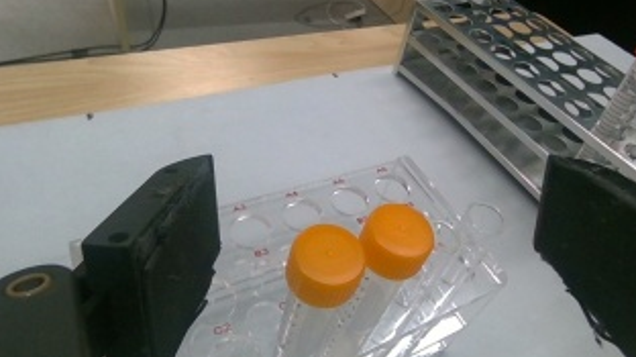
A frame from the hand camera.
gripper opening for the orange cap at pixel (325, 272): 2.0 cm
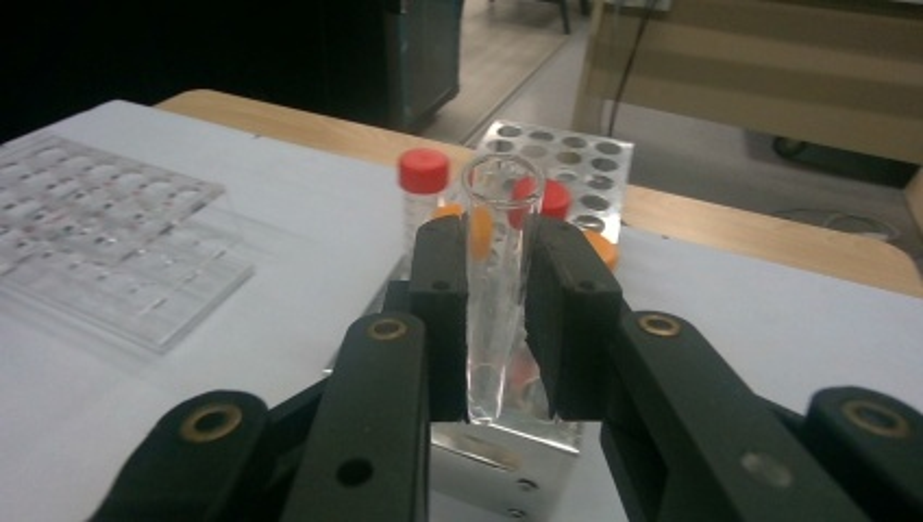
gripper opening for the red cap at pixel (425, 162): 1.9 cm
